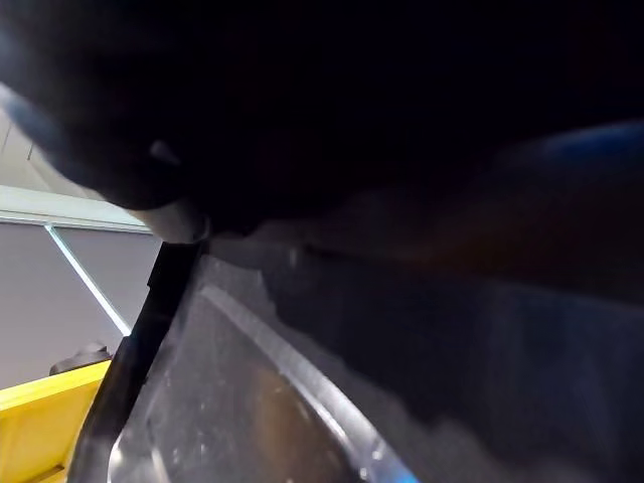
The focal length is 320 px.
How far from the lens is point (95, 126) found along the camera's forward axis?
0.222 ft

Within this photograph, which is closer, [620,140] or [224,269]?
[620,140]

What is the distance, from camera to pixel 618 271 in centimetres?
9.4

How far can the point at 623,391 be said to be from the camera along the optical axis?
0.09 meters

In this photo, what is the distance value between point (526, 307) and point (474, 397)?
0.115 ft

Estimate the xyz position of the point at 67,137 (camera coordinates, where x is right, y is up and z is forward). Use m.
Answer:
(-0.052, 0.026, 0.068)

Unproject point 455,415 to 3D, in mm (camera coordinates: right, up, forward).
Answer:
(51, -55, 110)

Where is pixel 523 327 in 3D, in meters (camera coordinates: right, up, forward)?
(0.071, -0.023, 0.103)

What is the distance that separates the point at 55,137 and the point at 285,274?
75 mm

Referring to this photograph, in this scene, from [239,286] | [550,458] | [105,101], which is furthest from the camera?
[239,286]

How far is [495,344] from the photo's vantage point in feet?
0.35

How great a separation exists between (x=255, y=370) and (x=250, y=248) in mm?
49

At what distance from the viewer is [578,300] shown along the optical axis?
95mm

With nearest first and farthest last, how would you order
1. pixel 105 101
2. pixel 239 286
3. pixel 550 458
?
pixel 105 101 → pixel 550 458 → pixel 239 286

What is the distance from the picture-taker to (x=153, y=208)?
9.3 cm

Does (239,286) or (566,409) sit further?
(239,286)

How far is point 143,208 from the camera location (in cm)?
9.2

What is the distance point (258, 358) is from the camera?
0.398 ft

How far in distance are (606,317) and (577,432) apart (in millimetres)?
34

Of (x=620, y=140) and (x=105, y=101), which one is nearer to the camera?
(x=105, y=101)

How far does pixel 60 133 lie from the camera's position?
0.222ft

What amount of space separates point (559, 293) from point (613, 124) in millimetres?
58
